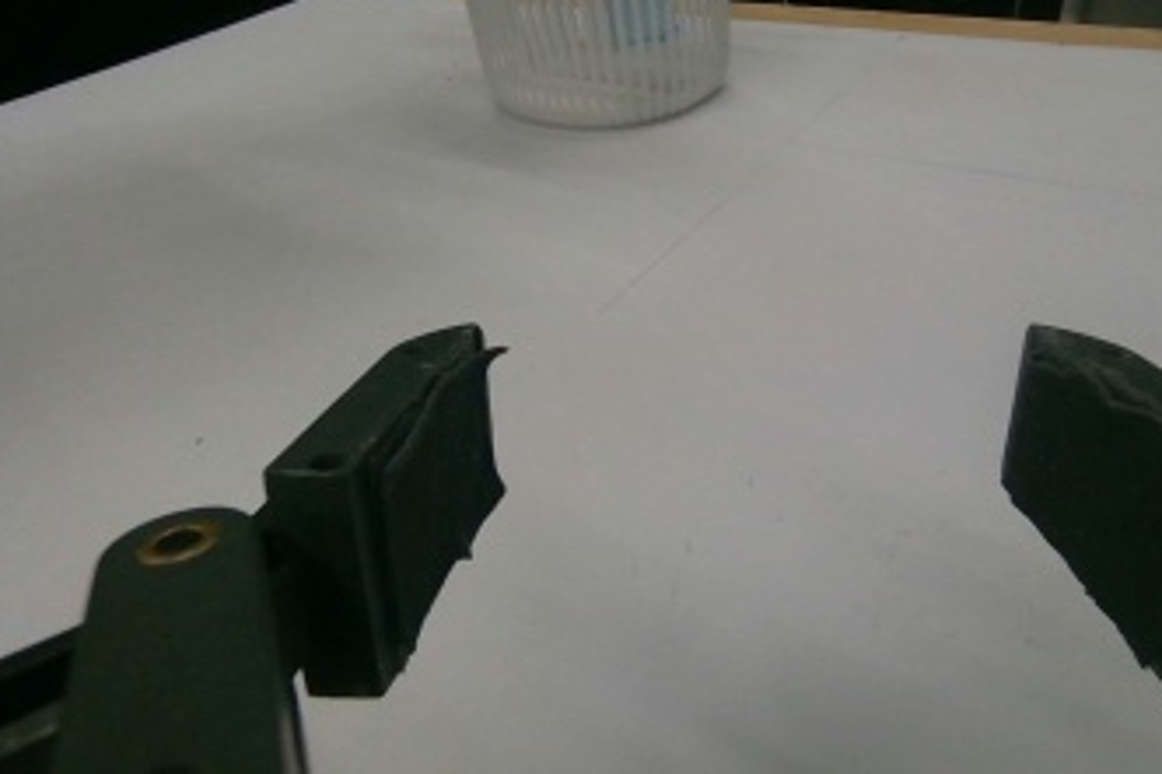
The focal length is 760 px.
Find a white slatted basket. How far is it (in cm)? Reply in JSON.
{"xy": [600, 8], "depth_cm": 31.0}
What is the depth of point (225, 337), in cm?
25.1
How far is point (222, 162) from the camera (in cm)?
36.9
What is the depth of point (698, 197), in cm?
29.3
